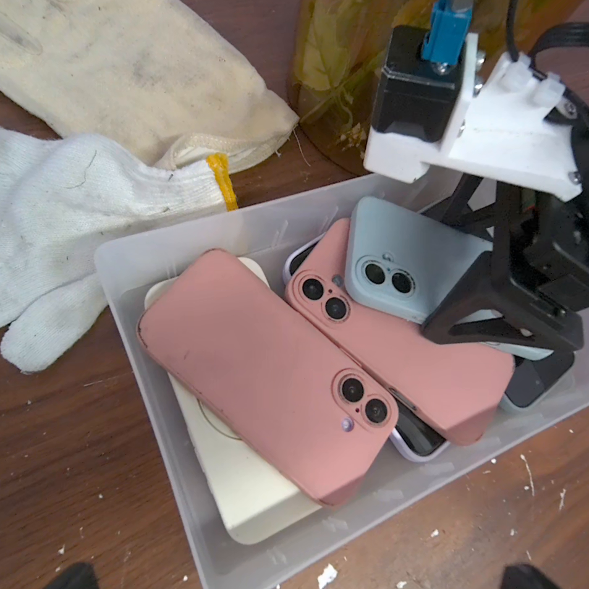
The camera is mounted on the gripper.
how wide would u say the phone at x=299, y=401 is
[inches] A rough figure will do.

3 in

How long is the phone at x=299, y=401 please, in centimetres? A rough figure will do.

15 cm

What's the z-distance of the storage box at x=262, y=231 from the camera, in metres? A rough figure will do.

0.27 m

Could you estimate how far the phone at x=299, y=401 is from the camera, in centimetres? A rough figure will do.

24 cm

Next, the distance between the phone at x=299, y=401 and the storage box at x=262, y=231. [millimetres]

103 mm

